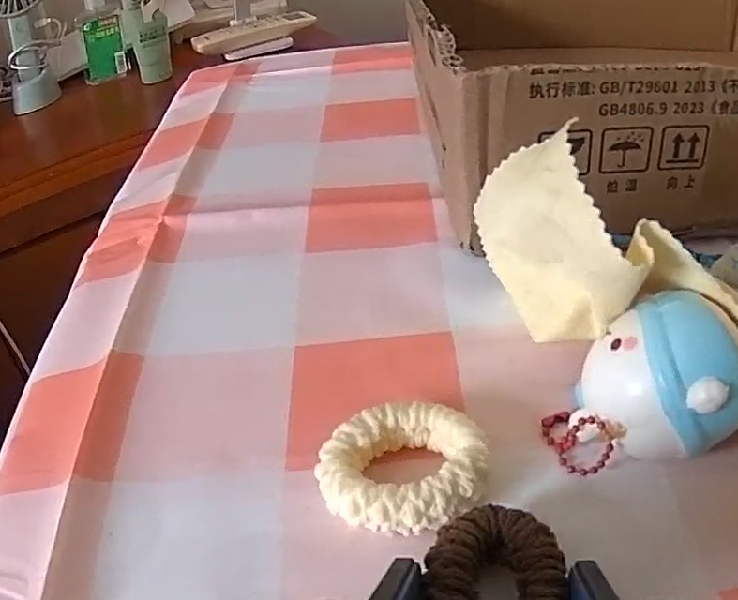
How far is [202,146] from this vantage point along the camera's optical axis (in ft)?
1.26

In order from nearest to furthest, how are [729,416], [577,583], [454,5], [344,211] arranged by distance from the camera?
[577,583], [729,416], [344,211], [454,5]

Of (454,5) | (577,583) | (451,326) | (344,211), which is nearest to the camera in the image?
(577,583)

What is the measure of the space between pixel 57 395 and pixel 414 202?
0.17 metres

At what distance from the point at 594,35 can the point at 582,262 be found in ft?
1.13

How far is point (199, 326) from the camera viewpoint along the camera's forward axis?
258mm

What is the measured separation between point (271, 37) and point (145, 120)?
197 mm

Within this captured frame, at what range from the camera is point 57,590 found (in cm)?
17.1

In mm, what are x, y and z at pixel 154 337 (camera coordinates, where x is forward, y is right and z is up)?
(255, -81, -12)

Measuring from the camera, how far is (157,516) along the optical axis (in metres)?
0.19

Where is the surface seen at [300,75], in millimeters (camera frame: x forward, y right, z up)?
(476, -52, 159)

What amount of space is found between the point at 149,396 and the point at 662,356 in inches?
6.46

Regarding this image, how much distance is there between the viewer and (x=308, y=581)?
0.17m

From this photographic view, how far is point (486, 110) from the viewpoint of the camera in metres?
0.24

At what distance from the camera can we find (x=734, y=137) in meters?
0.24

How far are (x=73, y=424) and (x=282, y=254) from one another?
111mm

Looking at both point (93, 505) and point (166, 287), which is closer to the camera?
point (93, 505)

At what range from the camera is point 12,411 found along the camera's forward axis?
2.094ft

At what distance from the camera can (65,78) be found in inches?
30.04

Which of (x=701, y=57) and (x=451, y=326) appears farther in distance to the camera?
(x=701, y=57)

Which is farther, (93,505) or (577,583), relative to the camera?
(93,505)

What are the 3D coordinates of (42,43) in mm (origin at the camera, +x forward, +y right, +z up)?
(691, -374, 296)

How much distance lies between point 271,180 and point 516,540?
242 mm
